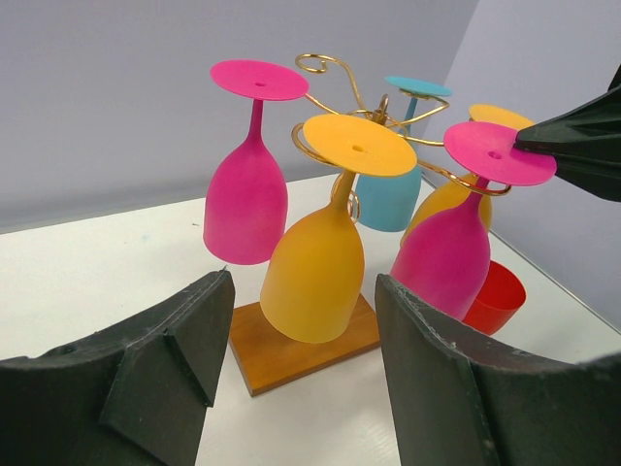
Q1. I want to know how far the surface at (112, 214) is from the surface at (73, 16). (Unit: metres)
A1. 0.312 meters.

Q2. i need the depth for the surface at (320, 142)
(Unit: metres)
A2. 0.232 meters.

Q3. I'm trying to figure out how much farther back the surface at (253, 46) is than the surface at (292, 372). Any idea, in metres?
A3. 0.152 meters.

